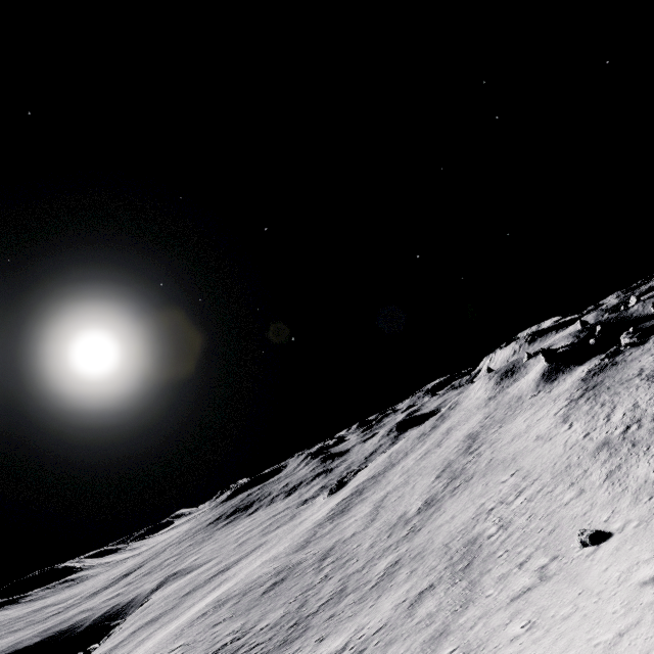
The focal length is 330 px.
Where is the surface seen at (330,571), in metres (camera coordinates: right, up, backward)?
(0.41, -27.95, -37.34)

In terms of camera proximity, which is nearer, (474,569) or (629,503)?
(629,503)

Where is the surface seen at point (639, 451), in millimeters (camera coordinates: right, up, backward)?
(20466, -8140, -21438)

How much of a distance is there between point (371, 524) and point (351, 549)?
6.34 m

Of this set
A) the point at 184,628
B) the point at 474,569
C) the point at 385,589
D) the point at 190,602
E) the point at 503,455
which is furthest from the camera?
the point at 190,602

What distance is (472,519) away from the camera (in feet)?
96.9

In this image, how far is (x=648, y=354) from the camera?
1668 inches

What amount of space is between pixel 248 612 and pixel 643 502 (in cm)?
4027

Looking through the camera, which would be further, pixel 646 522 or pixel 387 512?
pixel 387 512

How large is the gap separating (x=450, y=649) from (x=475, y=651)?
1902 mm

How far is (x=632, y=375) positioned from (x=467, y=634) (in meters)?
37.1

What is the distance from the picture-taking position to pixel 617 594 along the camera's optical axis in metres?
12.2

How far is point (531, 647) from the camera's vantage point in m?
12.3

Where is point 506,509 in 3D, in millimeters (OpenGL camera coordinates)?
(14919, -15174, -27203)

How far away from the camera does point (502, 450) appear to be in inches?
1626

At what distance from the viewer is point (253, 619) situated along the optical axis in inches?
1369

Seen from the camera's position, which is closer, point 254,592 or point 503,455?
point 503,455

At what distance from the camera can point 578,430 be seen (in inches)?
1253

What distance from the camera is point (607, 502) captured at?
1884 centimetres

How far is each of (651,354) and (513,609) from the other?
43248 mm

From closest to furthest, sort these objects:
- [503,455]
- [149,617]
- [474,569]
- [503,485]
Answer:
1. [474,569]
2. [503,485]
3. [503,455]
4. [149,617]

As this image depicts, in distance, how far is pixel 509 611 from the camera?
15352 millimetres

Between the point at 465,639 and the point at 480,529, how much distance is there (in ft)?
43.0
